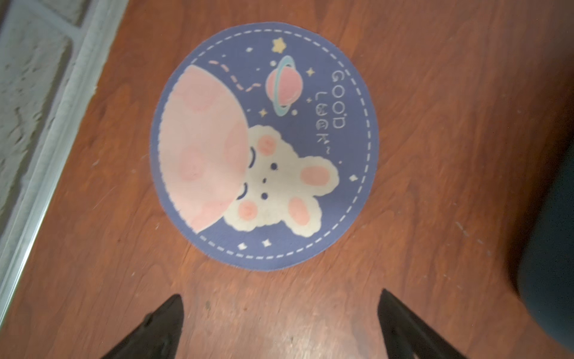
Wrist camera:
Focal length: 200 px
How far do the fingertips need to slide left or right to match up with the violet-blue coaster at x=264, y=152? Left: 1.5 cm.
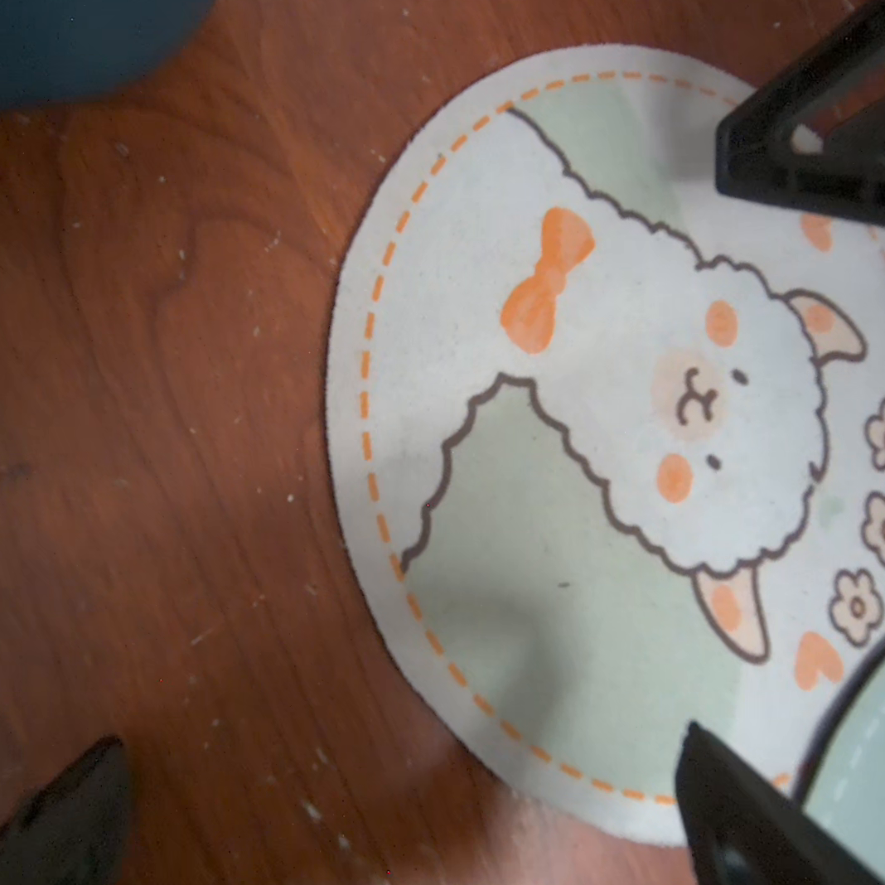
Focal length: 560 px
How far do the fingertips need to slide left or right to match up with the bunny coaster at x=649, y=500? Right: 5.6 cm.
